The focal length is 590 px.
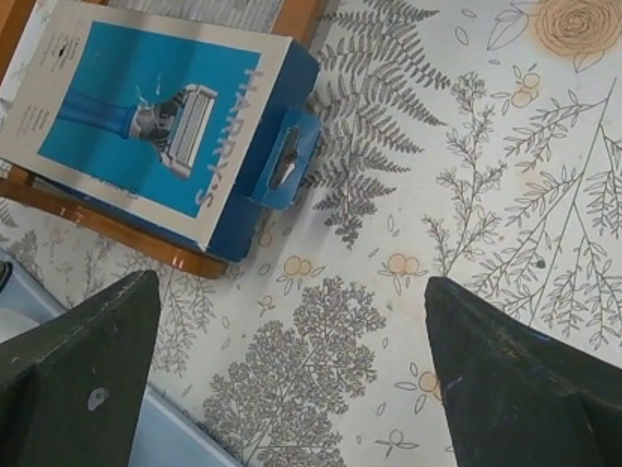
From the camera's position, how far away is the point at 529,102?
0.30m

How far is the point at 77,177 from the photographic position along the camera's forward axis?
0.33 m

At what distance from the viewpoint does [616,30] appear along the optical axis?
0.29 meters

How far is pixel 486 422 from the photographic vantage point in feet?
0.34

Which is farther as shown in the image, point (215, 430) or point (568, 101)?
point (215, 430)

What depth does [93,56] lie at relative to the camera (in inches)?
13.81

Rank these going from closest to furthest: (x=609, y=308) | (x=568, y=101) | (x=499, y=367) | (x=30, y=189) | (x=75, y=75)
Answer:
(x=499, y=367), (x=609, y=308), (x=568, y=101), (x=30, y=189), (x=75, y=75)

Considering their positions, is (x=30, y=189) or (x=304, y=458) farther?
(x=30, y=189)

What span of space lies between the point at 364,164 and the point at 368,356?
0.340ft

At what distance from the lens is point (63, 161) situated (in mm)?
341

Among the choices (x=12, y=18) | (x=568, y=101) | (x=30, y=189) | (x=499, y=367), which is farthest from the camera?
(x=30, y=189)

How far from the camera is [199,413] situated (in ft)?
1.11

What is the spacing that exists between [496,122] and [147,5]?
252mm

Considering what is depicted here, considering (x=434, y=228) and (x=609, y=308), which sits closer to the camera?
(x=609, y=308)

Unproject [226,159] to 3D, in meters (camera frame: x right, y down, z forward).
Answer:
(-0.042, -0.036, 0.290)

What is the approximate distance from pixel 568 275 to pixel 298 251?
0.457 feet

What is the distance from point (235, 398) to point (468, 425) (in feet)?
0.77

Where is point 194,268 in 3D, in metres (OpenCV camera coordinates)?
(-0.063, 0.019, 0.320)

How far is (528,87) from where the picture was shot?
30.0cm

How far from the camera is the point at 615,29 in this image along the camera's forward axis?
288 mm

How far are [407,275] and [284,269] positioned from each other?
0.07 metres

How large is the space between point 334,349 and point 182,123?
0.473 feet

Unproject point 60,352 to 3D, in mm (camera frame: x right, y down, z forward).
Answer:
(-39, 19, 92)
